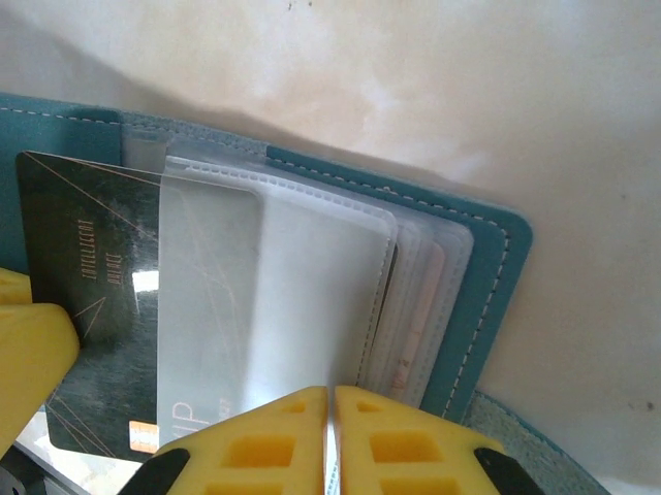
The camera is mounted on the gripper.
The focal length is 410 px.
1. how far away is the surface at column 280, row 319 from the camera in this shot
roughly 3.6 inches
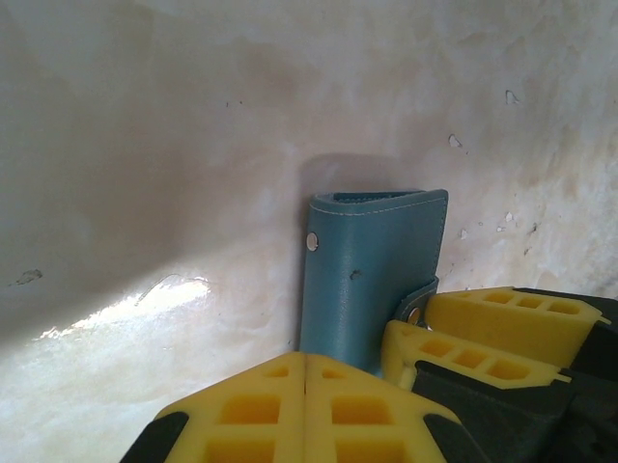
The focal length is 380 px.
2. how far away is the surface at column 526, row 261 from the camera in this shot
roughly 10.5 inches
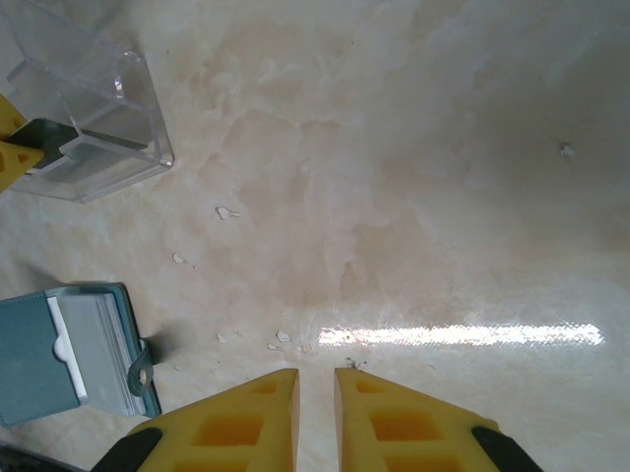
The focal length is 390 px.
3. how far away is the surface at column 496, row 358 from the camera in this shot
roughly 5.9 inches
